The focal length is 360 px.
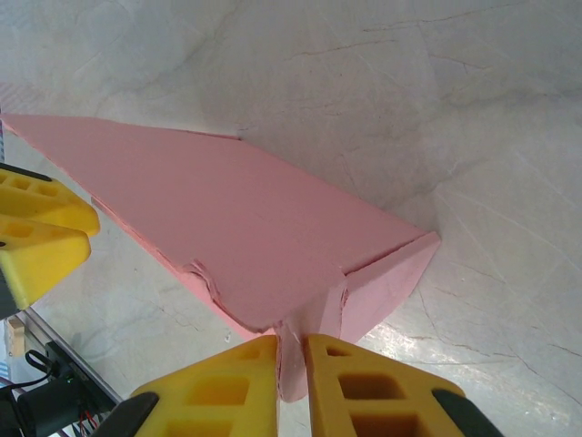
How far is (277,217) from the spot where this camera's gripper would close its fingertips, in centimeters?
4.9

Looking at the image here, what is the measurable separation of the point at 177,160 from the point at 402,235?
102 millimetres

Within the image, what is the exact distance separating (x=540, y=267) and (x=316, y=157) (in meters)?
0.13

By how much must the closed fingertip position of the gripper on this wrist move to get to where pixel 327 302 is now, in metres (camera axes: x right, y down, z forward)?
(0.009, -0.013, 0.001)

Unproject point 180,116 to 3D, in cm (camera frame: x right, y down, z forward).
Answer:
(-8.7, -8.4, 29.3)

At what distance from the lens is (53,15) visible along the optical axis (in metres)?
0.40

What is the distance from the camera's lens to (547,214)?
15.5 centimetres

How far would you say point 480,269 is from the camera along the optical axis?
0.571ft

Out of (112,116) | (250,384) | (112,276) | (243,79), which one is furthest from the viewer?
(112,276)

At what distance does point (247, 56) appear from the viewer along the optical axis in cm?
24.3

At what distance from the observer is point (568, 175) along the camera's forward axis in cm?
14.9

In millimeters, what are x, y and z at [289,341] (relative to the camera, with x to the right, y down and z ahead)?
(1, 28, 83)

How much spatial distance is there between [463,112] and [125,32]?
0.30 metres

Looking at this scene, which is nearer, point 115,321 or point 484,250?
point 484,250

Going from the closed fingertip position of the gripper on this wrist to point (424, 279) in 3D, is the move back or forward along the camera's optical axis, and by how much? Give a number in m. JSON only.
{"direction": "forward", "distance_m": 0.099}

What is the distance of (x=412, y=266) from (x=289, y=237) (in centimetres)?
7.2

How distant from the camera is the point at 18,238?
0.16m

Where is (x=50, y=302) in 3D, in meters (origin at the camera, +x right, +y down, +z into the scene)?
(-0.352, 0.124, 0.527)

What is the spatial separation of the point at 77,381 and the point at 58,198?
15.65 inches

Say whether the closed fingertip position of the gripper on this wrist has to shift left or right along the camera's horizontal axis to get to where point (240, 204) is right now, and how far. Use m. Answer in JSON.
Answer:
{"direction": "left", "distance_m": 0.018}

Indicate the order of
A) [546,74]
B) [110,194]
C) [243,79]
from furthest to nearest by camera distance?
[243,79], [546,74], [110,194]

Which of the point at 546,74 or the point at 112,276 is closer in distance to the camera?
the point at 546,74

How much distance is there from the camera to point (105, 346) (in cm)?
43.5

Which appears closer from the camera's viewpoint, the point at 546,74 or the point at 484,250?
the point at 546,74

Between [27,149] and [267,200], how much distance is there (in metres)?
0.52

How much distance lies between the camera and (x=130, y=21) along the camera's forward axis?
317 millimetres

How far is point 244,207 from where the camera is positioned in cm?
12.5
